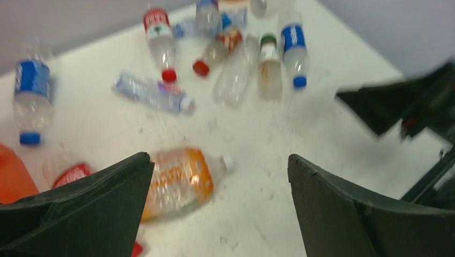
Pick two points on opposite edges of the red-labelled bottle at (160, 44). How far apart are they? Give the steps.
True span ≈ 6.0 cm
Endpoints: (149, 48), (174, 41)
Span in pixels = √((174 − 149)² + (48 − 41)²) = 26 px
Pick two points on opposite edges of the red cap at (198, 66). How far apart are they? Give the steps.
True span ≈ 3.8 cm
Endpoints: (194, 62), (207, 74)
Span in pixels = √((207 − 194)² + (74 − 62)²) = 18 px
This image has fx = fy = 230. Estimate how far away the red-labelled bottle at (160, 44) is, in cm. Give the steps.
Depth = focal length × true span / span in pixels = 230 × 6.0 / 26 = 53.1 cm
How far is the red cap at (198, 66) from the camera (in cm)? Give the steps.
Depth = focal length × true span / span in pixels = 230 × 3.8 / 18 = 48.6 cm
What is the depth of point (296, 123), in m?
0.528
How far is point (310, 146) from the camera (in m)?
0.507
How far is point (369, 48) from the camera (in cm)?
65.0
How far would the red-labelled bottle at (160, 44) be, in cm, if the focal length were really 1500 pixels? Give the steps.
Depth = focal length × true span / span in pixels = 1500 × 6.0 / 26 = 346.2 cm
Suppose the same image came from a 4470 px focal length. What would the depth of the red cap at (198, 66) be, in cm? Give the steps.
Depth = focal length × true span / span in pixels = 4470 × 3.8 / 18 = 943.7 cm
